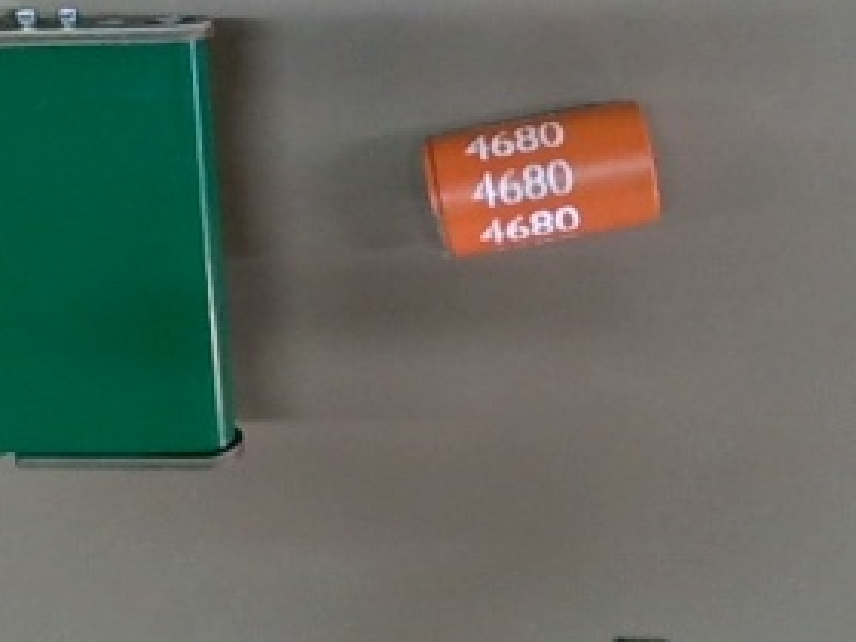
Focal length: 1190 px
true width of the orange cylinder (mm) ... 44
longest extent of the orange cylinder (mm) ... 80
